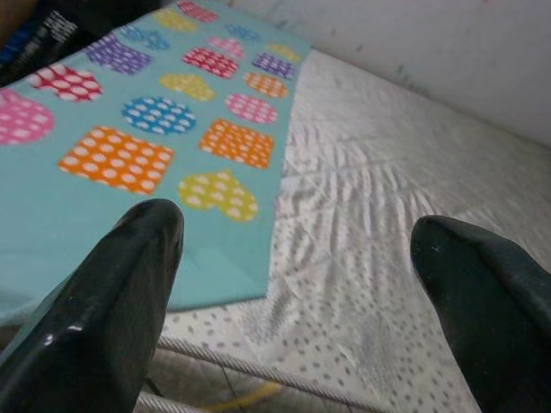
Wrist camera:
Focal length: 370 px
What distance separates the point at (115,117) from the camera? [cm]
Somewhere near 64.6 centimeters.
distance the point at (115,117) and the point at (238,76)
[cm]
Approximately 40.7 centimeters.
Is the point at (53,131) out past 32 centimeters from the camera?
Yes
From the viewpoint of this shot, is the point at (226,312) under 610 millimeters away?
Yes
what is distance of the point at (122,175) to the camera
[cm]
It's roughly 53.9 centimeters from the lens.
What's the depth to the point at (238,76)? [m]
0.958 meters, roughly.
